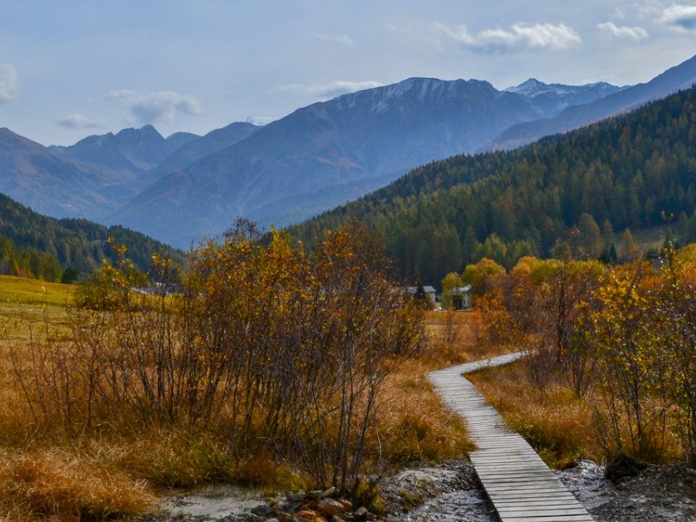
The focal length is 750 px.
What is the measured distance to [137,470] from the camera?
10239 mm

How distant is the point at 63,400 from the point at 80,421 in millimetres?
655

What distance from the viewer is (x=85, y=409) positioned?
38.7 ft

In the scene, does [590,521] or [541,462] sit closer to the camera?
[590,521]

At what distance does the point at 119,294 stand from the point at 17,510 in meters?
4.67

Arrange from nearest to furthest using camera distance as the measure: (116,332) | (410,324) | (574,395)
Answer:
(116,332)
(574,395)
(410,324)

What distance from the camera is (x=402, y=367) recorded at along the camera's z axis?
2125 cm

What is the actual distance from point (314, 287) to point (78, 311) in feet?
13.9

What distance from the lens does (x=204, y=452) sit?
35.3 feet

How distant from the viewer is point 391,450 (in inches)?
477

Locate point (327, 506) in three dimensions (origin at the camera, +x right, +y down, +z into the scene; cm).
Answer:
(-24, 310, 943)

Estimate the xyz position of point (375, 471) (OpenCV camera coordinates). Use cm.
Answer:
(42, 318, 1118)

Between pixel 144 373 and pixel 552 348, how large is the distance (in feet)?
35.9

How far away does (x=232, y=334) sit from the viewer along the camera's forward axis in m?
11.8

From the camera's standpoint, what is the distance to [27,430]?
11074 millimetres

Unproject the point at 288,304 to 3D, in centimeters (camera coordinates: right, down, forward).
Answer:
(-87, 68, 1170)

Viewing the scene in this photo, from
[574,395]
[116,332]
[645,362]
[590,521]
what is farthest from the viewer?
[574,395]

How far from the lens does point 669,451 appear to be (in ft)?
36.1

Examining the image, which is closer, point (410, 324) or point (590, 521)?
point (590, 521)

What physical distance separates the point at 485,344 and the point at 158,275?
20.6 m

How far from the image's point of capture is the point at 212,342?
39.0 feet

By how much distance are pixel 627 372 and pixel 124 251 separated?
320 inches

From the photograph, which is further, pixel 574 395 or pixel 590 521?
pixel 574 395
